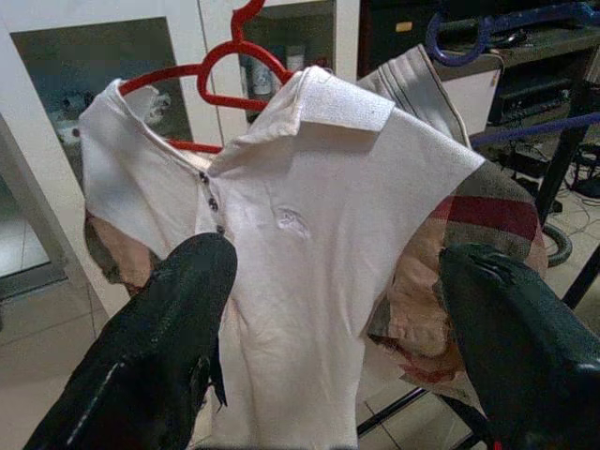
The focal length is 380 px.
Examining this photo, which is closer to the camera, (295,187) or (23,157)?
(295,187)

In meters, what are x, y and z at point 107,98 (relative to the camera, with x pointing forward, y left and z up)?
(0.291, 0.152, 0.101)

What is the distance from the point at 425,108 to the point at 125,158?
0.800 feet

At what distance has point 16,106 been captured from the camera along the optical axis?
617mm

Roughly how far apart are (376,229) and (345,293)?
0.061 m

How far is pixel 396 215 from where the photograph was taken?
26.2cm

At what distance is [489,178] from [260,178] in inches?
6.26

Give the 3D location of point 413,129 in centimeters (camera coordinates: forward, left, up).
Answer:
(23.8, -7.0, 6.2)

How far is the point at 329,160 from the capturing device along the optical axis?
26.3cm

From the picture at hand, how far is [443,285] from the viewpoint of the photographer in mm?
101

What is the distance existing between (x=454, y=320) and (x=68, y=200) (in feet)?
2.681

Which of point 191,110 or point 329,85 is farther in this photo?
point 191,110

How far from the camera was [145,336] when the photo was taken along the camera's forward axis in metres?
0.062

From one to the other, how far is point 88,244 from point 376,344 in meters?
0.282

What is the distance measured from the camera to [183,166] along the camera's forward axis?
11.79 inches

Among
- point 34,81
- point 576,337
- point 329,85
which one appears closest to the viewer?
point 576,337

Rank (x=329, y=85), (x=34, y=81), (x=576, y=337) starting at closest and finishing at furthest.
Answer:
(x=576, y=337) → (x=329, y=85) → (x=34, y=81)

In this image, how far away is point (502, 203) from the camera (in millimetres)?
234

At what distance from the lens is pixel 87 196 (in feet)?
1.083

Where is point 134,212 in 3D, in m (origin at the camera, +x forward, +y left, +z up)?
(0.331, 0.148, 0.014)

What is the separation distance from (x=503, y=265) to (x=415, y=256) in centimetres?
19.5

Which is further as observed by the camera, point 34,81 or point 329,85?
point 34,81

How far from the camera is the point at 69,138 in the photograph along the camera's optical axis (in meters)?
0.718
